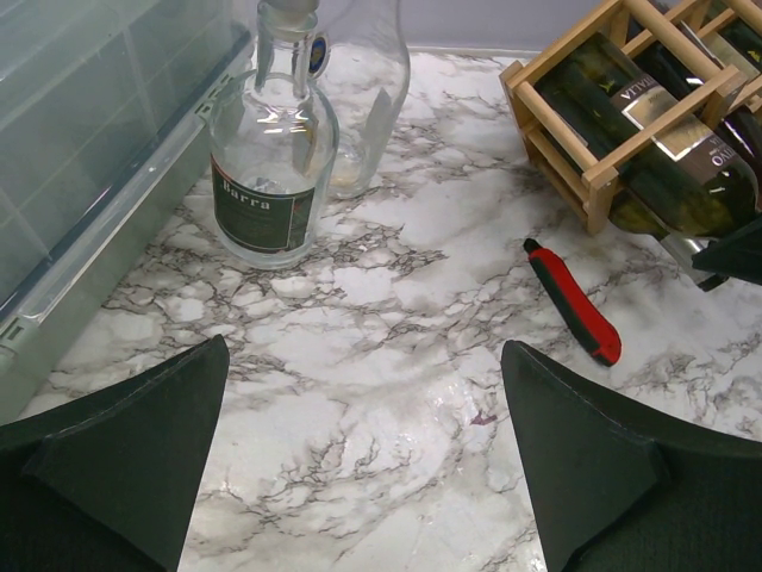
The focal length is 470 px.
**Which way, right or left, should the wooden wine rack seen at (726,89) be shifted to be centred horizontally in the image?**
left

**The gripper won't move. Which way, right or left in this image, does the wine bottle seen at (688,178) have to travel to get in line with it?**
left

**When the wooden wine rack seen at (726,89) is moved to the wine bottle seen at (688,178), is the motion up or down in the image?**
down

